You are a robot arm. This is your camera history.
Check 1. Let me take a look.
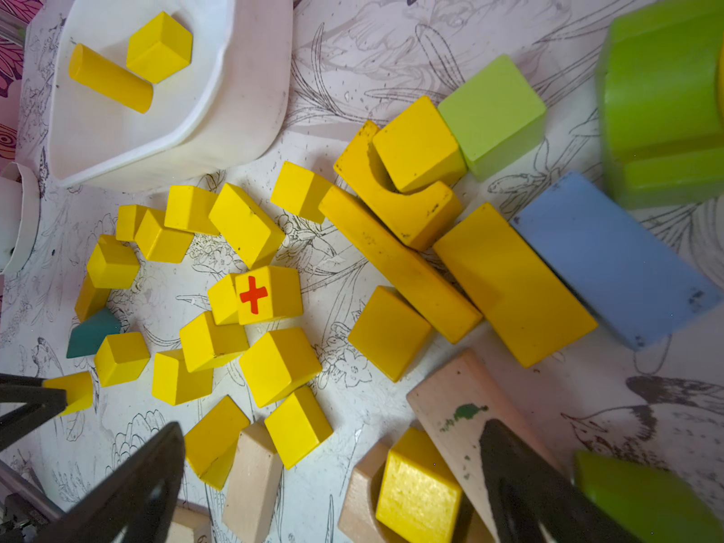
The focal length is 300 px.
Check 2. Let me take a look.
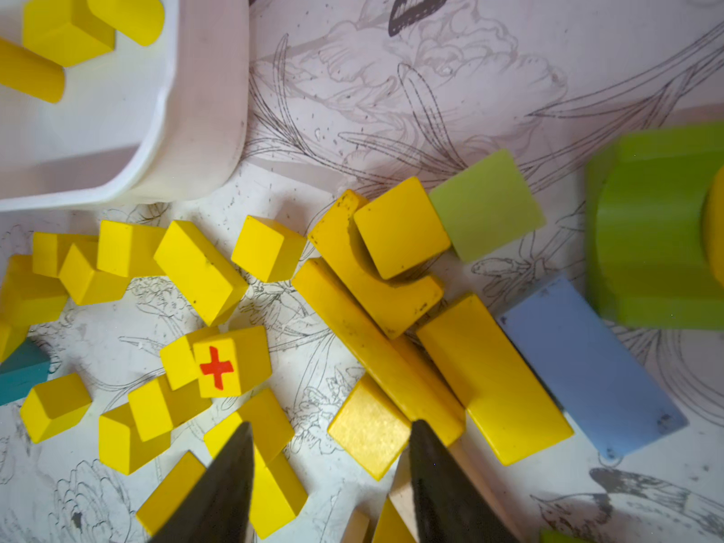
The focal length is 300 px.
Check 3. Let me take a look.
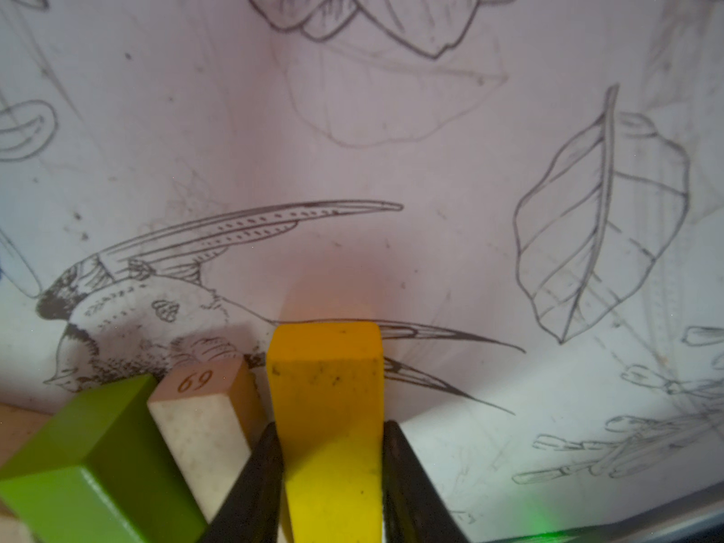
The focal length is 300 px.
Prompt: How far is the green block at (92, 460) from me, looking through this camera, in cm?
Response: 6.9 cm

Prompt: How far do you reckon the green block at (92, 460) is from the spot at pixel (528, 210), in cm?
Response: 12.2 cm

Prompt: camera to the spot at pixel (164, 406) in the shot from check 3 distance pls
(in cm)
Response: 7.8 cm

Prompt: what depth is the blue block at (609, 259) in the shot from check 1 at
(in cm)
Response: 12.2 cm

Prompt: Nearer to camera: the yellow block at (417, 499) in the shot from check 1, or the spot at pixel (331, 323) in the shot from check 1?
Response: The yellow block at (417, 499) in the shot from check 1

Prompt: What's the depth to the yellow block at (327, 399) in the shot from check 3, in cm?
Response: 8.0 cm

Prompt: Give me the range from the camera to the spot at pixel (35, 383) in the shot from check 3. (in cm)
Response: 9.1 cm

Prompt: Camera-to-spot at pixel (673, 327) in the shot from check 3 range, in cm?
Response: 9.5 cm

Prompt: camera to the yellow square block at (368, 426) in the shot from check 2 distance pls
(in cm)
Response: 13.3 cm

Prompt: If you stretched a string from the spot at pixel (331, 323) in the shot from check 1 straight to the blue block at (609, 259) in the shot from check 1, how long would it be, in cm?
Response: 13.1 cm

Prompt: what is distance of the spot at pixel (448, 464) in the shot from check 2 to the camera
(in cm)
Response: 7.8 cm

